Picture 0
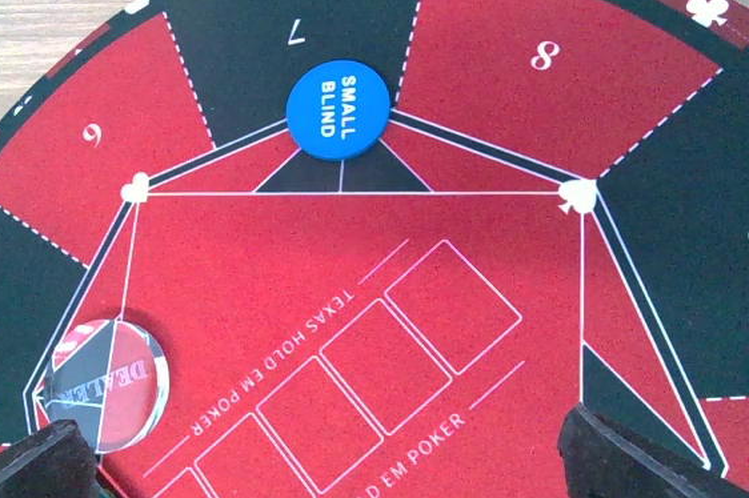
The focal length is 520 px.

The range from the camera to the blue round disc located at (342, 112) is 23.9 cm.
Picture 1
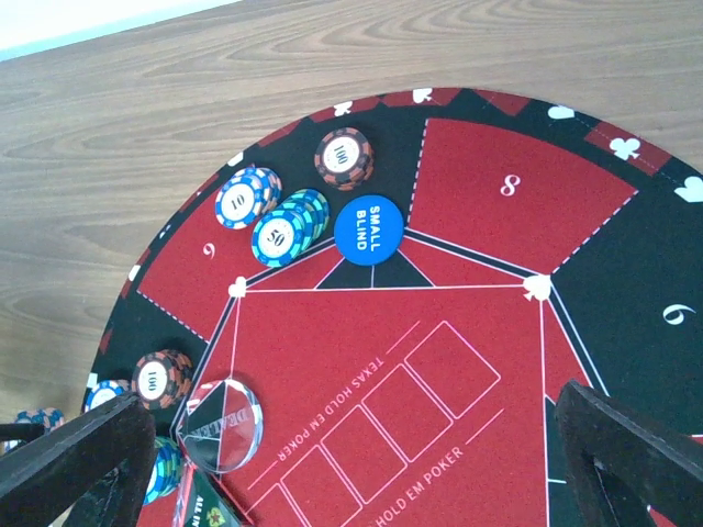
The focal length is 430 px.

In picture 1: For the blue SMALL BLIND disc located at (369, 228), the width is 4.8 cm.
